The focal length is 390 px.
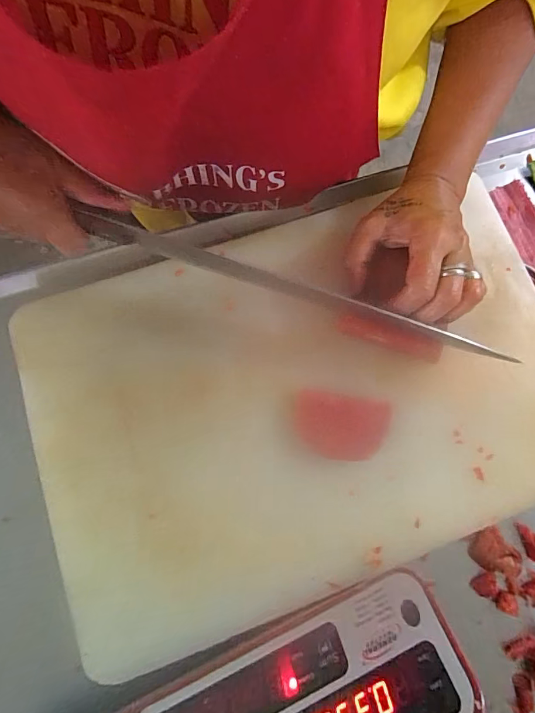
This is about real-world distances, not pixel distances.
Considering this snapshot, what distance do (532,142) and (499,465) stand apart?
0.325 metres

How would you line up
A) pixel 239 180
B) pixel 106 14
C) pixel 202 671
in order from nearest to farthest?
pixel 106 14 → pixel 239 180 → pixel 202 671

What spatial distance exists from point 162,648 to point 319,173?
359 mm

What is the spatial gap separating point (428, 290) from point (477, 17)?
212mm

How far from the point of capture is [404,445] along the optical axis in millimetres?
315

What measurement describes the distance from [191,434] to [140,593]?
4.51 inches

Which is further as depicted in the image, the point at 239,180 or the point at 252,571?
the point at 252,571

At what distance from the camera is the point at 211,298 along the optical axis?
346mm

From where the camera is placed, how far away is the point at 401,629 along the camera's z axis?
26.9 cm

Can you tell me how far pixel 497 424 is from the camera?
31.3 centimetres

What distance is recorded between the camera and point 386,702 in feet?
0.826

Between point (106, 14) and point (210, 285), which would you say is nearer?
point (106, 14)

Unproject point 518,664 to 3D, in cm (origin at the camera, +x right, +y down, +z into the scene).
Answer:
(20.2, 24.3, 31.4)

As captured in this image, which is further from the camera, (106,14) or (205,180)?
(205,180)

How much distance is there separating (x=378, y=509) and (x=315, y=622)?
0.087m

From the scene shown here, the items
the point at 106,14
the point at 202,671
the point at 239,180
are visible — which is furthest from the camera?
the point at 202,671

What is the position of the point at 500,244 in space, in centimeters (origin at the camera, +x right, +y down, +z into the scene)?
(21.4, -10.3, 32.8)

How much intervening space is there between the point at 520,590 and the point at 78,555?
0.347 m

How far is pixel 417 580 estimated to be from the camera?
28.3 centimetres

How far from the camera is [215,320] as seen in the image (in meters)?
0.346

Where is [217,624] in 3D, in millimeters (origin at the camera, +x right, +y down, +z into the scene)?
(-33, 189, 305)

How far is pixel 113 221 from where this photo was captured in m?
0.269

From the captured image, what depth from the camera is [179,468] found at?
33.1cm
